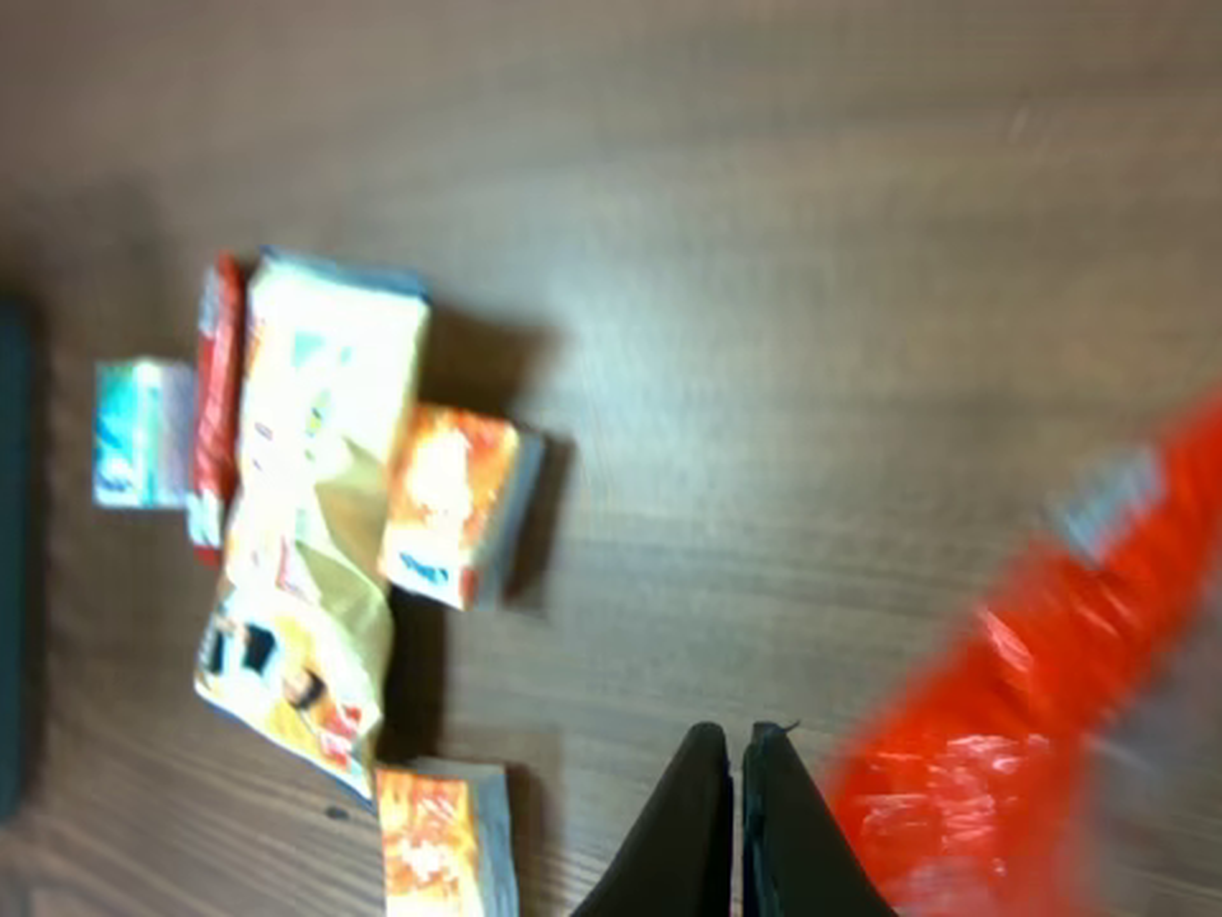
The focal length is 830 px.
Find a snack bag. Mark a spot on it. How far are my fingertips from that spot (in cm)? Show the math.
Where the fingertips would meet: pixel (733, 760), depth: about 9.5 cm
Snack bag: pixel (299, 632), depth: about 35.6 cm
Forward = object depth - fingertip depth = 35.6 - 9.5 = 26.1 cm
Right of the fingertips: about -18.9 cm
Down from the fingertips: about 4.2 cm
Straight-line distance = sqrt(forward^2 + right^2 + down^2) = sqrt(26.1^2 + (-18.9)^2 + 4.2^2) = 32.5 cm
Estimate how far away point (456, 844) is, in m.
0.310
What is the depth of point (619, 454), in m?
0.323
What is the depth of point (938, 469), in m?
0.272
